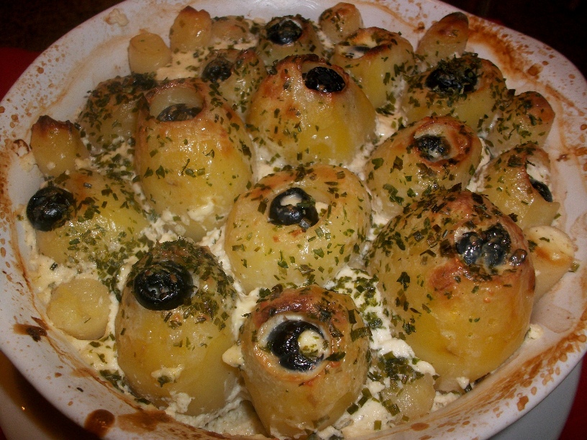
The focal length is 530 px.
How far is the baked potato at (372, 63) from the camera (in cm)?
33.7
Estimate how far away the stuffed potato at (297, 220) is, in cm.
26.0
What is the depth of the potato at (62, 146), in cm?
29.0
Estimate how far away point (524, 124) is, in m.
0.285
